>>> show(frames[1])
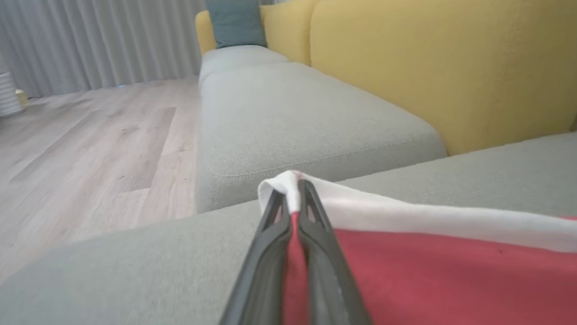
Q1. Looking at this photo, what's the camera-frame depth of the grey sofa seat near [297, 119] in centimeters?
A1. 63.9 cm.

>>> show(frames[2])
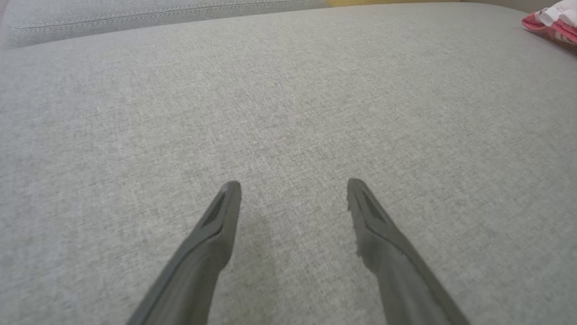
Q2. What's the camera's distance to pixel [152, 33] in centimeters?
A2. 23.6 cm.

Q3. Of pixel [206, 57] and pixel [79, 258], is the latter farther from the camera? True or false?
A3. False.

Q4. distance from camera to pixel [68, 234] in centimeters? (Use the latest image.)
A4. 9.9 cm.

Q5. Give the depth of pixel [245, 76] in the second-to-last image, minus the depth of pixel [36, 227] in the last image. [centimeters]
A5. 100.4 cm.

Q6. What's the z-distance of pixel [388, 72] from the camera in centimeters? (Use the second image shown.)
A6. 19.5 cm.

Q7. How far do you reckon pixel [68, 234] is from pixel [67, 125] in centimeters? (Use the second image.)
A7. 6.8 cm.

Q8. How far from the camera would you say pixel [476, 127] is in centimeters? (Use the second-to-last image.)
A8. 58.1 cm.

